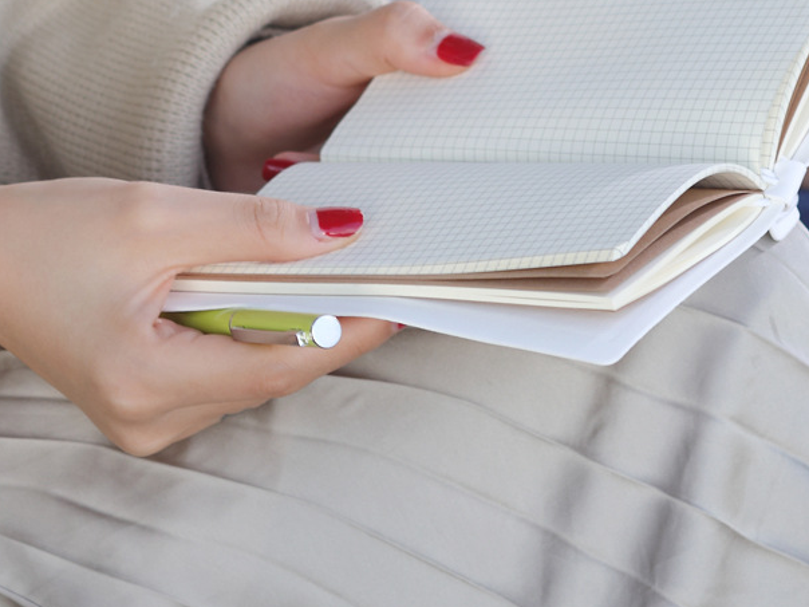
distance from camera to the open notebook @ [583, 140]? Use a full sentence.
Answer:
Seen from the camera, the open notebook @ [583, 140] lies at a depth of 53 cm.
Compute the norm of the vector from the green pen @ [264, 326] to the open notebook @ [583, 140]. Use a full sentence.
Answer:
Taking depth into account, the green pen @ [264, 326] and the open notebook @ [583, 140] are 11 cm apart.
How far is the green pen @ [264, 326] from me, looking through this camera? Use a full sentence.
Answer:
From where the picture was taken, the green pen @ [264, 326] is about 50 cm away.
